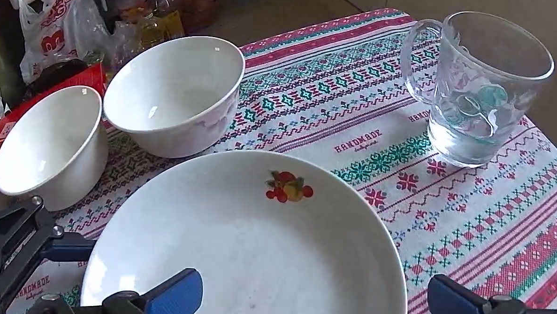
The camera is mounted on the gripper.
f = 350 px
The fruit motif is roughly 18 mm across.
The span of the fruit motif along its longest direction is 29 mm.
Looking at the white bowl at <175, 96> and the wide white plate at <303, 283>, what sits nearer the lens is the wide white plate.
The fruit motif has a depth from the camera of 221 mm.
